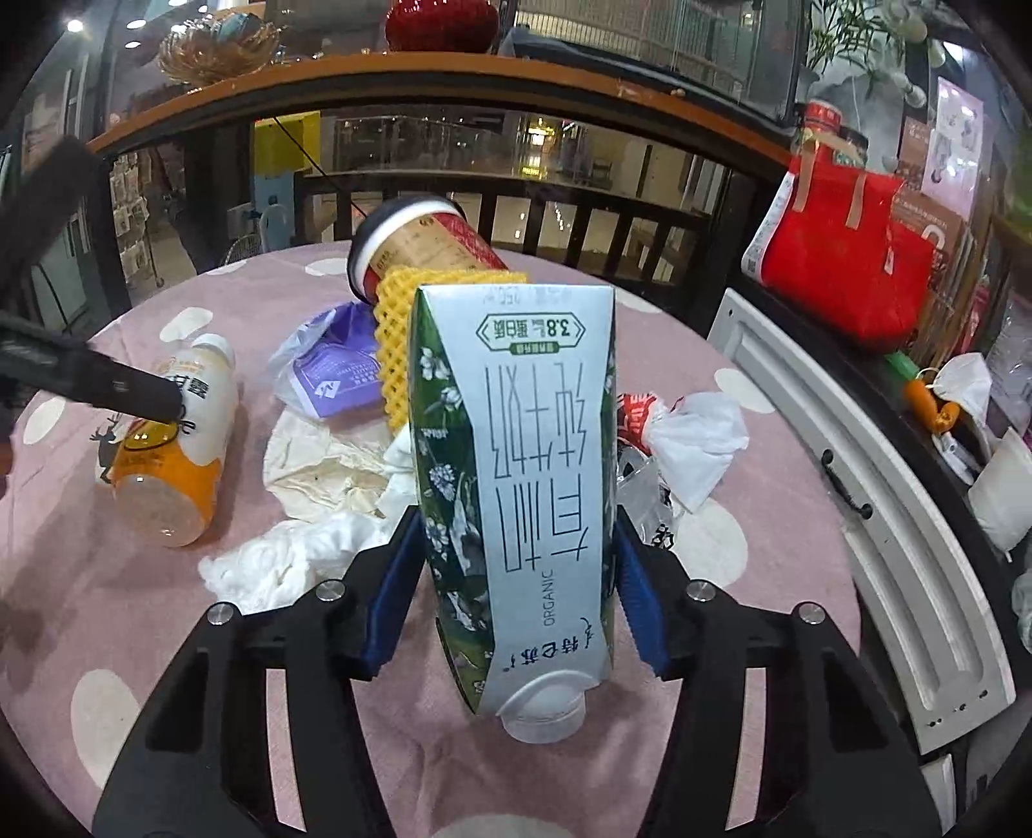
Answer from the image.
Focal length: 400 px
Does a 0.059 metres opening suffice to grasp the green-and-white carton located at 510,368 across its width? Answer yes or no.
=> Yes
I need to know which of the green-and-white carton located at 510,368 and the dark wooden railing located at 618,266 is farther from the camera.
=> The dark wooden railing
